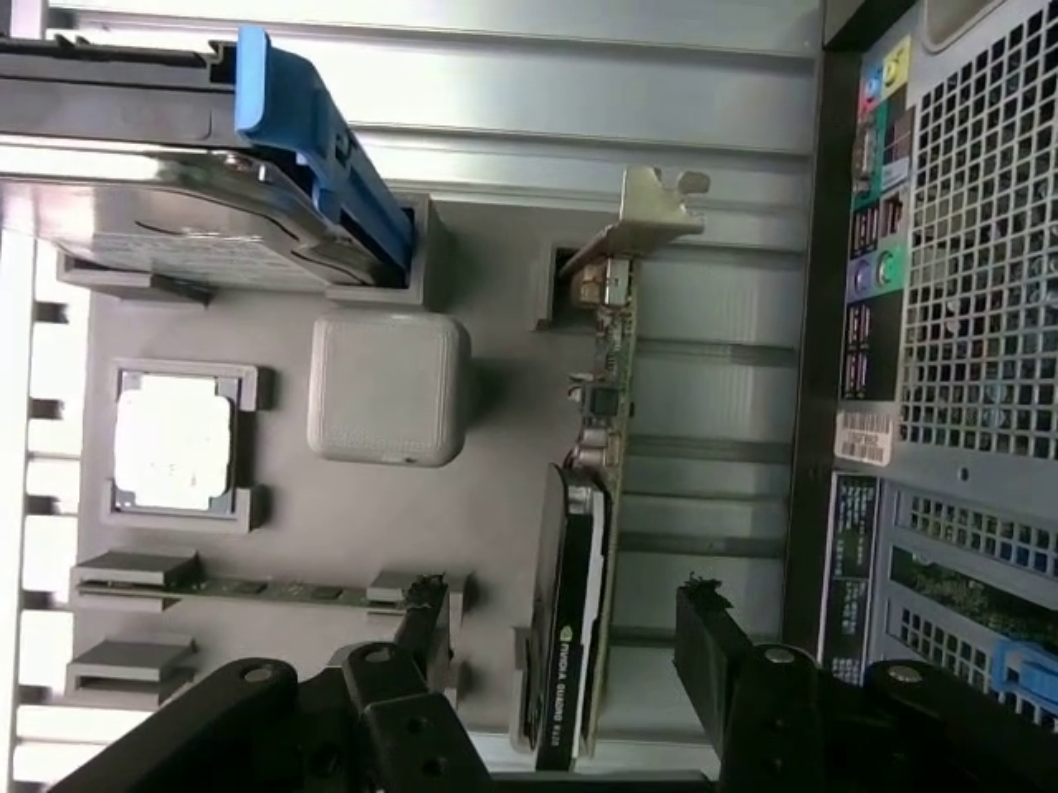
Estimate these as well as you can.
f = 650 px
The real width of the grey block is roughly 30mm.
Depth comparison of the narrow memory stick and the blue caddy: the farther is the narrow memory stick.
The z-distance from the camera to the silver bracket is 140mm.
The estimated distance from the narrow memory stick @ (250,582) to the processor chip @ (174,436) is 63mm.
